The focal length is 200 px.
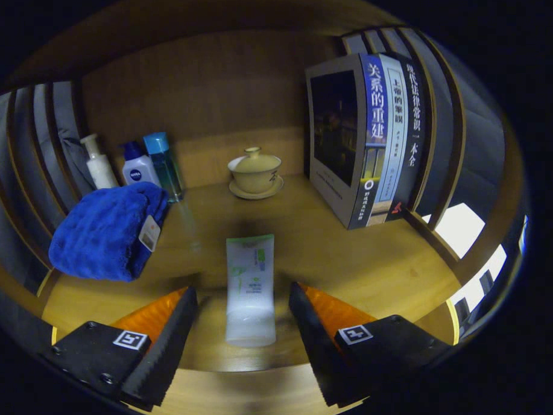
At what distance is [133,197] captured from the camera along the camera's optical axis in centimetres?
24.7

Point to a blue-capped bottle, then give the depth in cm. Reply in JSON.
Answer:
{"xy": [164, 165], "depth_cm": 30.4}

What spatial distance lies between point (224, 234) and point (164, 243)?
0.095 m

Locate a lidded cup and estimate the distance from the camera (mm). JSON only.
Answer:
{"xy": [254, 169], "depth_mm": 337}

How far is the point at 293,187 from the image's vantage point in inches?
14.91

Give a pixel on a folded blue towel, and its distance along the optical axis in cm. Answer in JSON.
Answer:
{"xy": [107, 231], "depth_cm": 18.4}

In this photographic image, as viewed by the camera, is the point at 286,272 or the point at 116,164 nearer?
the point at 286,272

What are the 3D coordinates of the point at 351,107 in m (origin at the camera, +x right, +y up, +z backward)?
(0.088, 0.124, -0.180)

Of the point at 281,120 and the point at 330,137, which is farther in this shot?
the point at 281,120

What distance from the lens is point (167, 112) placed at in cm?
28.4

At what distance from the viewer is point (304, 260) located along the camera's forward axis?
0.236 metres

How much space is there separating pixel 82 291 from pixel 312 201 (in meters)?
0.411

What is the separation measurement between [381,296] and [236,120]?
0.382 m

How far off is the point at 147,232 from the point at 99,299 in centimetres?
13.7

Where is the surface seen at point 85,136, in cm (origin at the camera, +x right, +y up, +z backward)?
(-38.5, 18.3, -23.7)

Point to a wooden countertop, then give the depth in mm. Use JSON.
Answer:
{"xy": [333, 259], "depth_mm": 235}

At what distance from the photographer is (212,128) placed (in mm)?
325

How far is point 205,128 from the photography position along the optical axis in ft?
1.060

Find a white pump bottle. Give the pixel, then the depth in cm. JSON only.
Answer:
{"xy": [99, 163], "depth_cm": 26.1}

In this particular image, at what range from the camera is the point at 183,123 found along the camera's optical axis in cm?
30.5

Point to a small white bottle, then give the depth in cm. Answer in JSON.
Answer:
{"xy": [137, 167], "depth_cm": 28.5}

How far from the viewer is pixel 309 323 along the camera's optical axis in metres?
0.097

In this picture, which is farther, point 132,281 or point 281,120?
point 281,120
